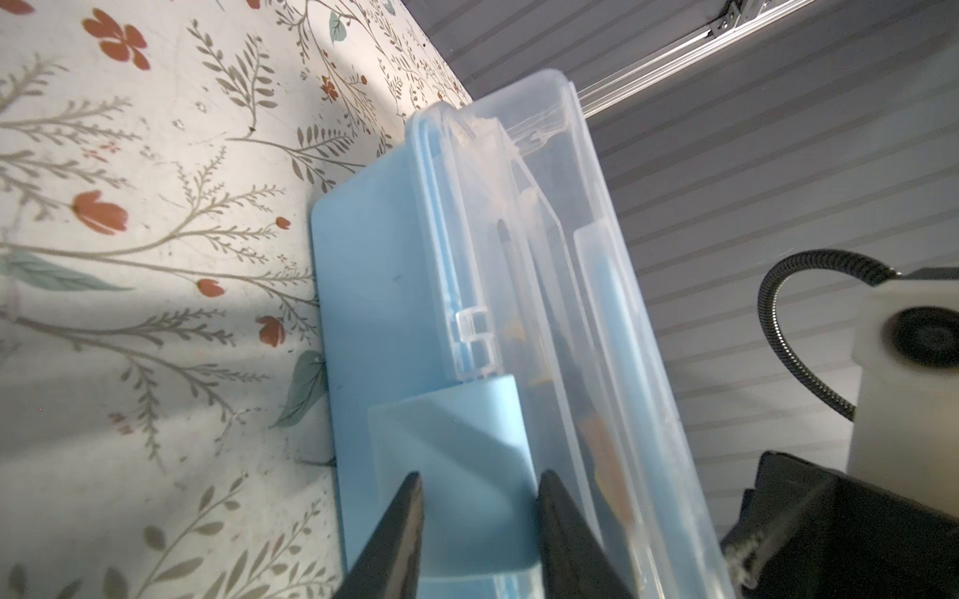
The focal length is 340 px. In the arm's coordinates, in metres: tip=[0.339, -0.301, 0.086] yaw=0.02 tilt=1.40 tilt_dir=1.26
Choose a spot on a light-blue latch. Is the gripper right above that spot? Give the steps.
Light-blue latch: pixel (467, 431)
Spot straight below the gripper: (477, 494)
Gap right in the picture ~ -0.011 m
Gap up in the picture ~ 0.012 m
Picture right, in the arm's axes = (cos(yaw), sin(yaw)) = (cos(0.02), sin(0.02)) = (1.000, 0.020)
Picture up, in the arm's axes = (-sin(yaw), cos(yaw)) = (-0.020, 1.000)
Move = gap right * picture right + gap up * picture up = -0.011 * (1.000, 0.020) + 0.012 * (-0.020, 1.000) = (-0.011, 0.012) m
Target = tip + move = (0.339, -0.301) + (-0.011, 0.012) = (0.328, -0.289) m
Length of the move = sqrt((-0.011)**2 + 0.012**2) = 0.016 m
Lined up (within 0.02 m)? 0.016 < 0.02, so yes
